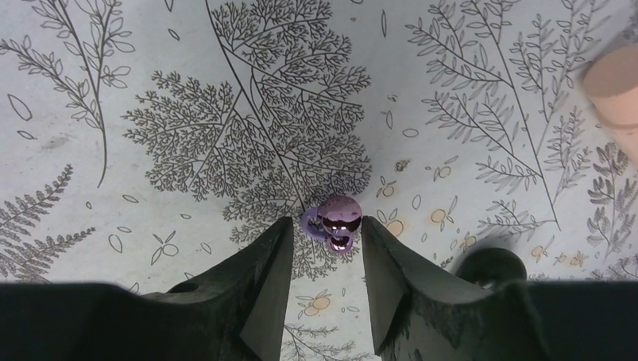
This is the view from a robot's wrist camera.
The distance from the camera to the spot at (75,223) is 13.4 cm.
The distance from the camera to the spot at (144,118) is 11.9 cm.
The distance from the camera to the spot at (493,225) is 18.8 cm.
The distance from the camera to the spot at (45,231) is 13.4 cm.
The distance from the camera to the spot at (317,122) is 13.4 cm.
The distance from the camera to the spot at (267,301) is 8.5 cm.
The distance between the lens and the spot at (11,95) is 10.7 cm.
